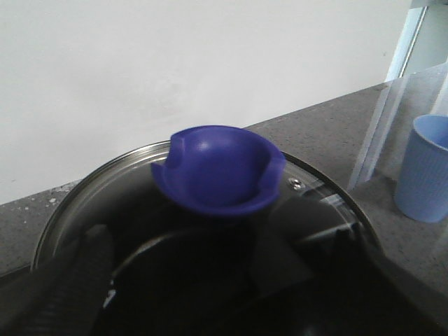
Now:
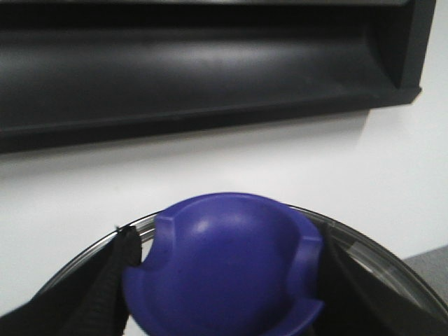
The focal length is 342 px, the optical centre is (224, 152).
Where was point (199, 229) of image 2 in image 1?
moved
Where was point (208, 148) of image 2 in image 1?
out of view
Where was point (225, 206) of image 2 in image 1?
moved
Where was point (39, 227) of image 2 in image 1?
out of view
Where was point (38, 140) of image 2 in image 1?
out of view
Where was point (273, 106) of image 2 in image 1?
out of view
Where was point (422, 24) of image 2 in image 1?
out of view
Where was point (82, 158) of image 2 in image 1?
out of view
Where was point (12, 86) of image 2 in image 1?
out of view
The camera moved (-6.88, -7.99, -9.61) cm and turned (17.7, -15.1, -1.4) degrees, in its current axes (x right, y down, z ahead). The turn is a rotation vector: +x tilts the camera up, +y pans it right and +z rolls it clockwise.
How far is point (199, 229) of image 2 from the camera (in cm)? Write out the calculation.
Same point in image 1: it moved, so can't triangulate
Depth ~ 11.3 cm
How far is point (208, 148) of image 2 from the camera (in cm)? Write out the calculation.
Same point in image 1: out of view, so can't triangulate
Depth ~ 44.4 cm
